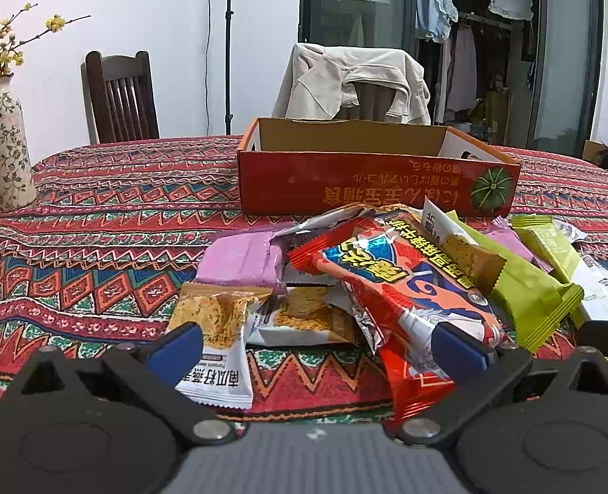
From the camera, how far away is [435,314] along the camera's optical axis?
17.7 centimetres

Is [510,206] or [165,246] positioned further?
[510,206]

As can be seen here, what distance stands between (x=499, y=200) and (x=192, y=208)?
36.1cm

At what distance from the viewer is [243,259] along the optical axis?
0.26 metres

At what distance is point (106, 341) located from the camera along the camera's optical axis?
0.20 m

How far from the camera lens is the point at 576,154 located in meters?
2.20

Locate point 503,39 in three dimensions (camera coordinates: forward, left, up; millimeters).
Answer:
(3035, -2185, 2291)

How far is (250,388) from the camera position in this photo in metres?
0.17

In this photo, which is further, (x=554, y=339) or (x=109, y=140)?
(x=109, y=140)

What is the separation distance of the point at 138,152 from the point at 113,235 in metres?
0.36

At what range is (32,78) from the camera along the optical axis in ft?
1.69

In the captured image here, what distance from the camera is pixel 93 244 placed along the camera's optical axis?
31.4 centimetres

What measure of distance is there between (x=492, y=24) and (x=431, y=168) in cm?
366.1

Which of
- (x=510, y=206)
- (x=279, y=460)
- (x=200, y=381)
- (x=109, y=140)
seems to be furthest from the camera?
(x=109, y=140)

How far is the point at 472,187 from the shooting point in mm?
372

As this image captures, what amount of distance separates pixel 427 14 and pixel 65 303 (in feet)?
9.20

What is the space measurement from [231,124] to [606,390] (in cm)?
195.9

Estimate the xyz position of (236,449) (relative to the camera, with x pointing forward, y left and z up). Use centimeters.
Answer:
(5.5, 1.2, -3.5)

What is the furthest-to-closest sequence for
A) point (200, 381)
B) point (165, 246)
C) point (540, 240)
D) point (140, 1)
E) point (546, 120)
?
point (546, 120) > point (140, 1) > point (165, 246) > point (540, 240) > point (200, 381)

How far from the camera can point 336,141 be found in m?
0.56

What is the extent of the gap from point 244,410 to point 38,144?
2.375 ft

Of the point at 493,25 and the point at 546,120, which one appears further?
the point at 493,25

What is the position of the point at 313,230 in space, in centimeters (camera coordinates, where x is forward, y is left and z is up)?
(26.2, -0.7, 1.2)
